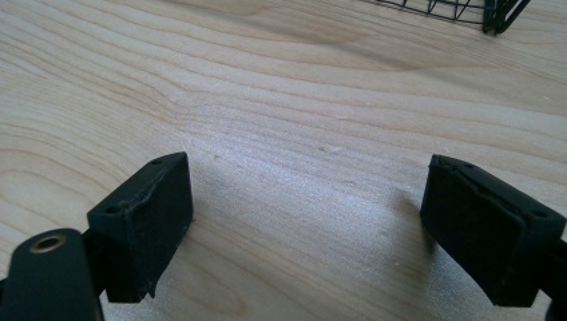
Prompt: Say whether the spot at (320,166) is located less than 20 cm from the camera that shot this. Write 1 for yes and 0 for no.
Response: 1

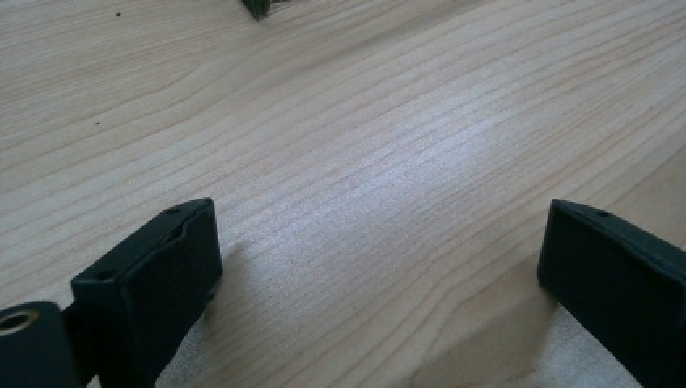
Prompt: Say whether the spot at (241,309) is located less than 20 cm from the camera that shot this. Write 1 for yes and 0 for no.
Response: 1

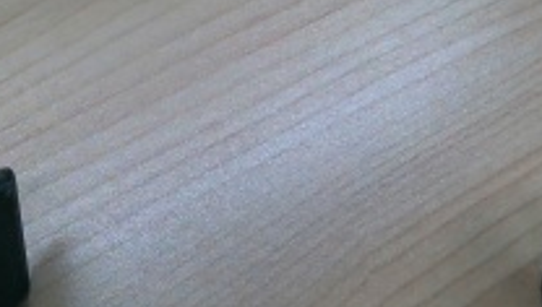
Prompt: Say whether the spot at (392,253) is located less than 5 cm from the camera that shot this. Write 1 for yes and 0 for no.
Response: 0

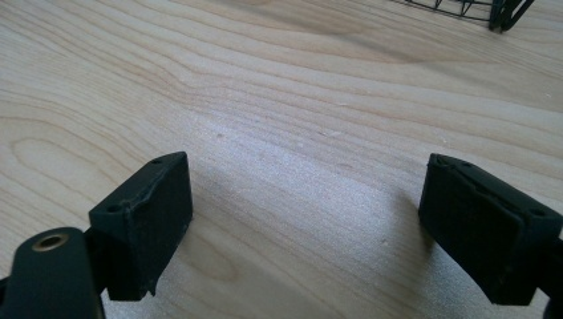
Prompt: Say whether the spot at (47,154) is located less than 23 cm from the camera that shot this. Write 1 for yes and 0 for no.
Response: 1

